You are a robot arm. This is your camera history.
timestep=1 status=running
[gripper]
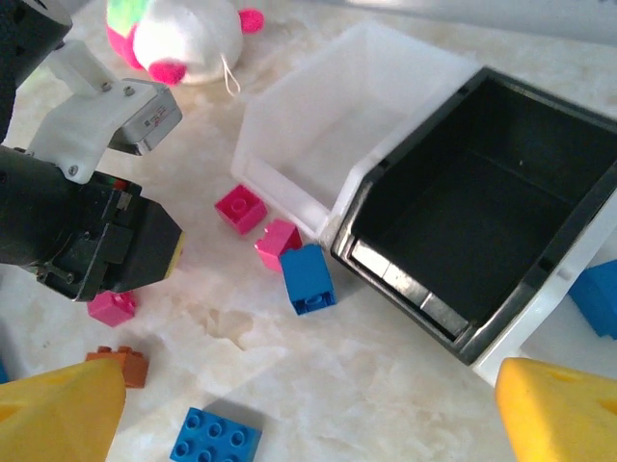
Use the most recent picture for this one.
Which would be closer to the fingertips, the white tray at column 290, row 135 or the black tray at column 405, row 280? the black tray
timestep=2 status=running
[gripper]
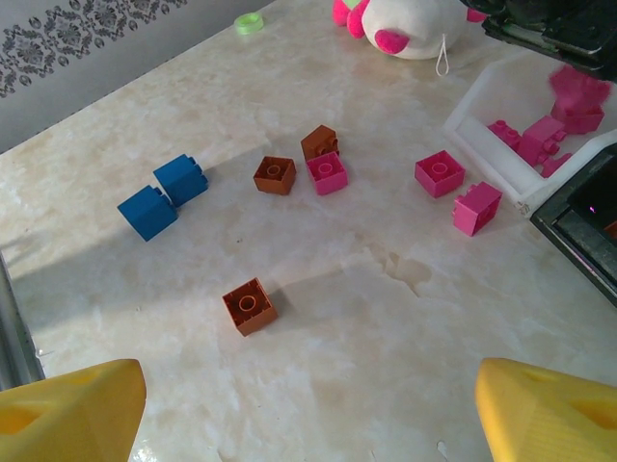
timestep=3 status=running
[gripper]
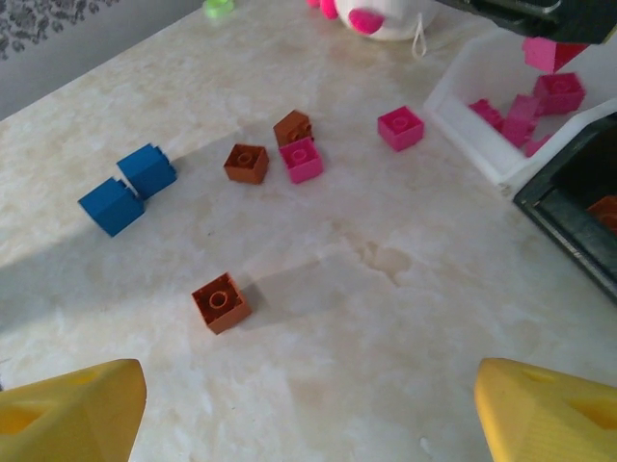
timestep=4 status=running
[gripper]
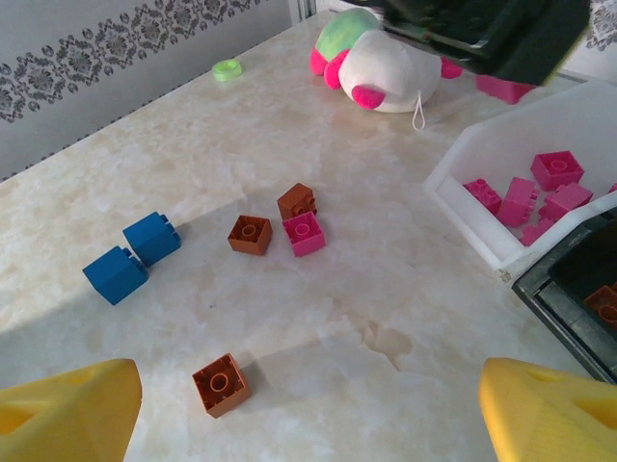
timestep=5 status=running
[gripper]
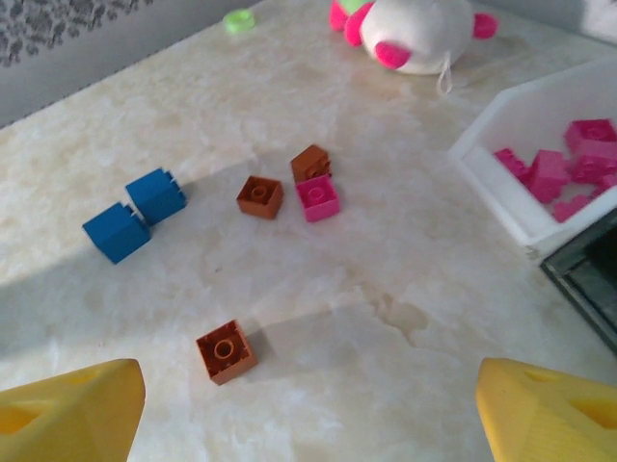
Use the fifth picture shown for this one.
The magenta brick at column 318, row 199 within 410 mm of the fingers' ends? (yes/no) yes
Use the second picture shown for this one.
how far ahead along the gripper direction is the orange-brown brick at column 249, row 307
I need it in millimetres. approximately 180 mm
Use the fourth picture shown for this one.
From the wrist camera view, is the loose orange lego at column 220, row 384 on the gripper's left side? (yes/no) yes
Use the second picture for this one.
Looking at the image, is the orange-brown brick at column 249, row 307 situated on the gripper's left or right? left
